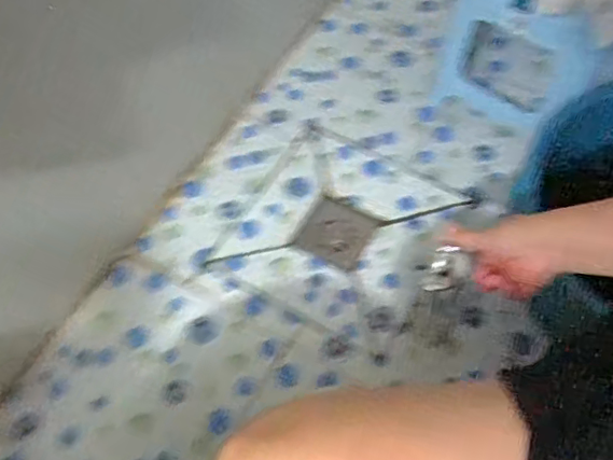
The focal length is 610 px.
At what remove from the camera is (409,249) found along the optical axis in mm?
900

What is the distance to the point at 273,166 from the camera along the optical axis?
3.215 ft

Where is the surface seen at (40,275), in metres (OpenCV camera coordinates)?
(-0.371, 0.064, 0.868)

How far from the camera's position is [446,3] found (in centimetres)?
110.0

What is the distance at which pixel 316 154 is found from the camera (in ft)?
3.256

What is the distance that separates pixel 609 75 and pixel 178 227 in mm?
780

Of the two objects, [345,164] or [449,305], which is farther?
[345,164]

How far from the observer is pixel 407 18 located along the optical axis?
1096 millimetres

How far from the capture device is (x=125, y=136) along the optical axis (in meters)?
0.920

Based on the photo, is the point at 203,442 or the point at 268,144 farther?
the point at 268,144

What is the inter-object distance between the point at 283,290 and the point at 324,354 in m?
0.116

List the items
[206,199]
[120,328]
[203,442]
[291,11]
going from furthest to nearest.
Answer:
[291,11], [206,199], [120,328], [203,442]

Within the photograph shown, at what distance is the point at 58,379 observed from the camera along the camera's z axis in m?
0.843

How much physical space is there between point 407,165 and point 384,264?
0.183m

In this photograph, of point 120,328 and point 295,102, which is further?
point 295,102

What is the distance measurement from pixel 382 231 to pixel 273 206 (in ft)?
0.576

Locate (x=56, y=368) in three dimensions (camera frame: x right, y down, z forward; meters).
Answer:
(-0.343, 0.191, 0.851)

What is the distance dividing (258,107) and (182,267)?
0.310m

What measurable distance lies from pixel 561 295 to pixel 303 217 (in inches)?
19.58

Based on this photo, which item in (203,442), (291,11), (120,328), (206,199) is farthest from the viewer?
(291,11)

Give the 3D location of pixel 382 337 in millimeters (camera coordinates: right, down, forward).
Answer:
(107, 150, 838)

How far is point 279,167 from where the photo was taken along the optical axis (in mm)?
977

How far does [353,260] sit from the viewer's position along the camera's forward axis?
912 millimetres
